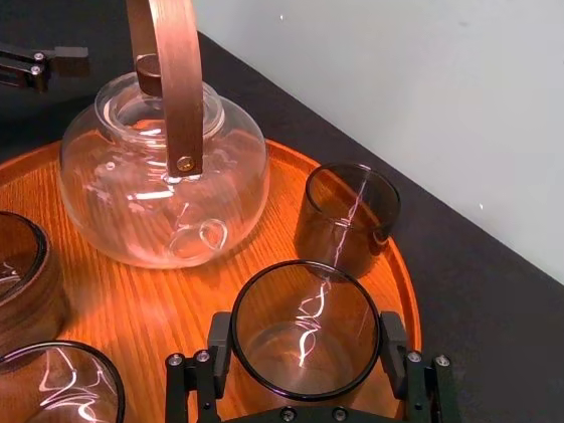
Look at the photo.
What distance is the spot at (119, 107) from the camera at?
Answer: About 9.5 inches from the camera.
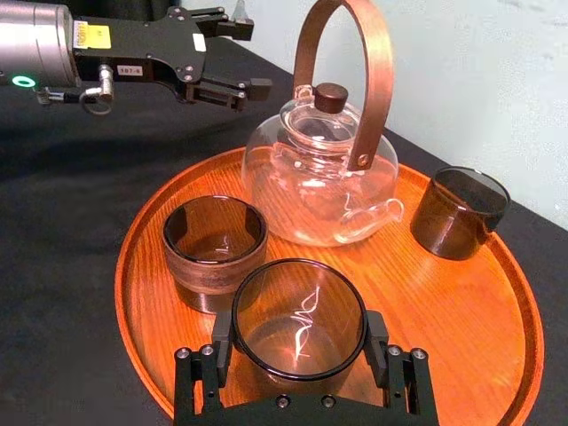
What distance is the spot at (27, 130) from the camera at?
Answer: About 16.5 inches from the camera.
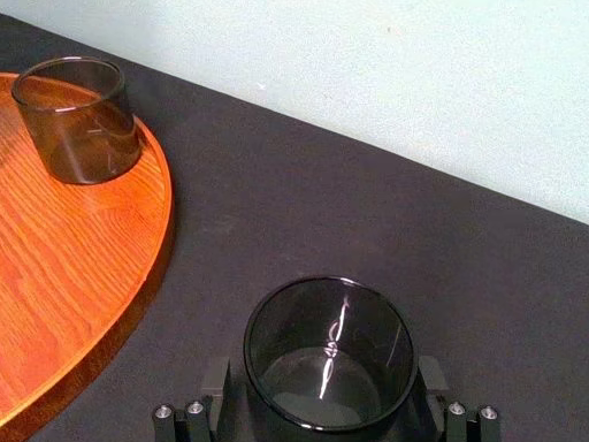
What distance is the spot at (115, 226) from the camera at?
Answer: About 11.0 inches from the camera.
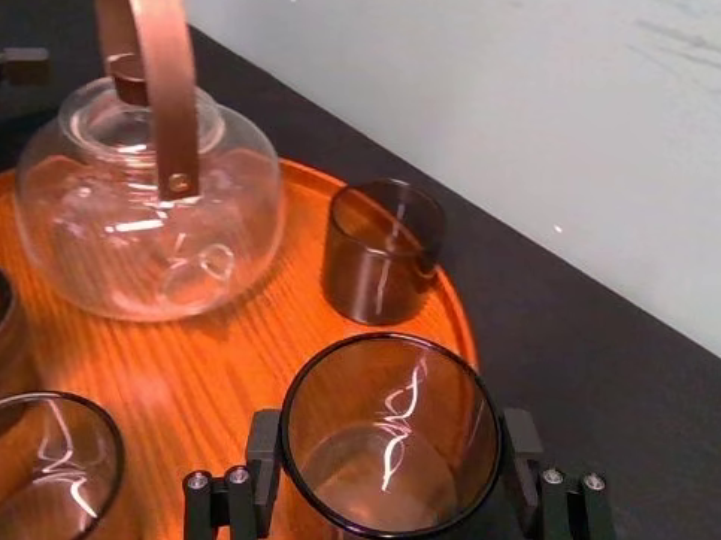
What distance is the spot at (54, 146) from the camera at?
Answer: About 11.5 inches from the camera.
